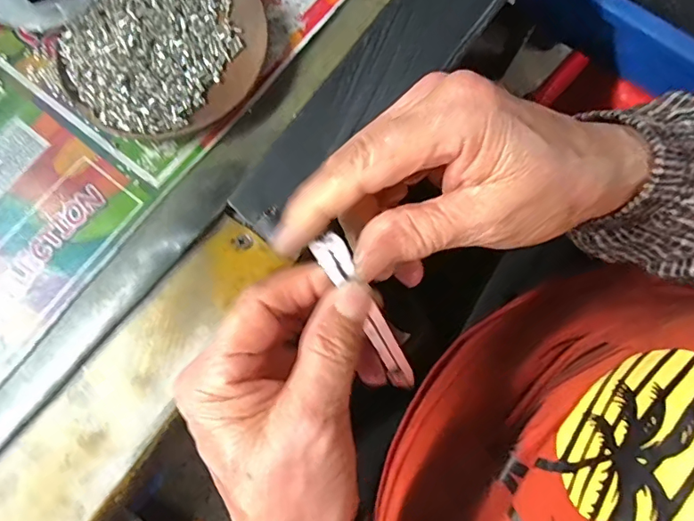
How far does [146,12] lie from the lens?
0.259m

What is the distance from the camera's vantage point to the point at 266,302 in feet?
0.616

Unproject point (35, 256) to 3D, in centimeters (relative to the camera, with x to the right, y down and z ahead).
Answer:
(-16.5, -0.2, 25.0)

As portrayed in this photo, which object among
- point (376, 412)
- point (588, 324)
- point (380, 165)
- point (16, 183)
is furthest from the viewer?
point (376, 412)

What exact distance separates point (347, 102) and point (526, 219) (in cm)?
12.7

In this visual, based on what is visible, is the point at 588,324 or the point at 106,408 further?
the point at 588,324

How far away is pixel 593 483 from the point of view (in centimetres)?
21.0

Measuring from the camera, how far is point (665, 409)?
0.207 meters

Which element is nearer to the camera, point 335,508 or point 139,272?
point 335,508

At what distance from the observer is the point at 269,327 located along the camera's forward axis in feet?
0.619

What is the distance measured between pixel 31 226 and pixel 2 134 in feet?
0.198

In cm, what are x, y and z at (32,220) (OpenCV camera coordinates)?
(-17.0, -2.2, 25.6)

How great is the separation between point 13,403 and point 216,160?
15.8cm

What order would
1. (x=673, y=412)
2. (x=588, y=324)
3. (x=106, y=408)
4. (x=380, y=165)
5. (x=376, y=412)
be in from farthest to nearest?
(x=376, y=412)
(x=588, y=324)
(x=106, y=408)
(x=673, y=412)
(x=380, y=165)

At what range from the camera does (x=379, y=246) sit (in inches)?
7.04

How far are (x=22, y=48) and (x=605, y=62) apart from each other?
1.444ft

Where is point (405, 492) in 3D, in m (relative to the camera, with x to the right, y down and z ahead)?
(0.035, 0.143, 0.314)

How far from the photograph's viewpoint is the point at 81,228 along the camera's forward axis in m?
0.255

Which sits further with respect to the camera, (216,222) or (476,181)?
(216,222)

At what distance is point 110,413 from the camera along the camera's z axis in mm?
233

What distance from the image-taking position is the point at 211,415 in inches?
6.98

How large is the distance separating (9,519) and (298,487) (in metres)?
0.156

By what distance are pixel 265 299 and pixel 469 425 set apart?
0.178 meters
